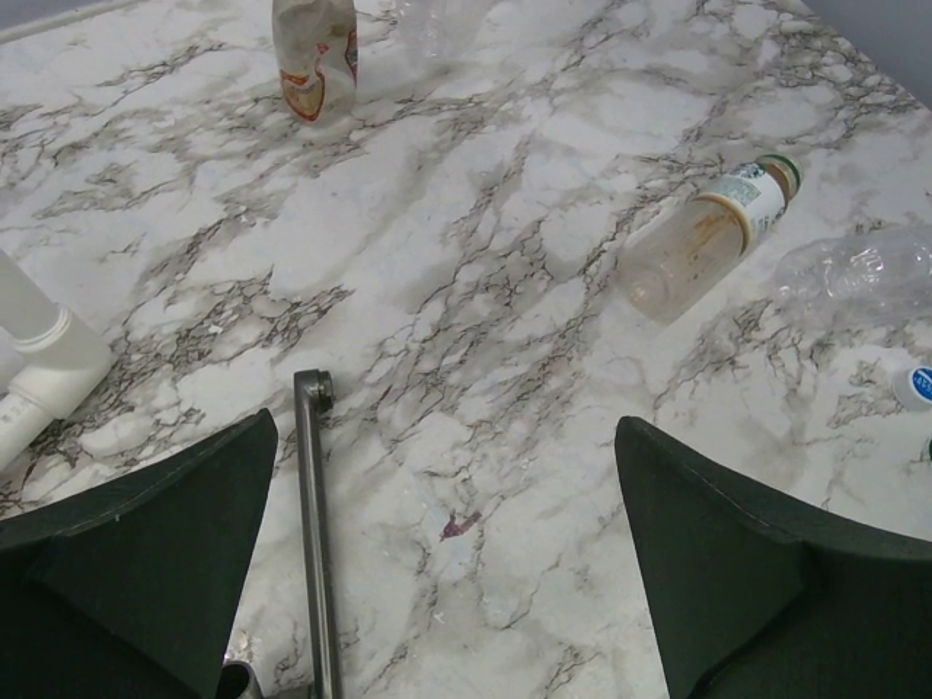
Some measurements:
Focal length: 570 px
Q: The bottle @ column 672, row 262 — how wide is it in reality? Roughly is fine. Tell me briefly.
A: About 0.06 m, judging by the image.
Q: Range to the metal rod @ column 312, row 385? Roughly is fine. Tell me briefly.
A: About 0.34 m from the camera.
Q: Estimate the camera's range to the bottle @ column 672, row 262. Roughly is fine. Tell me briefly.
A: Somewhere near 0.37 m.
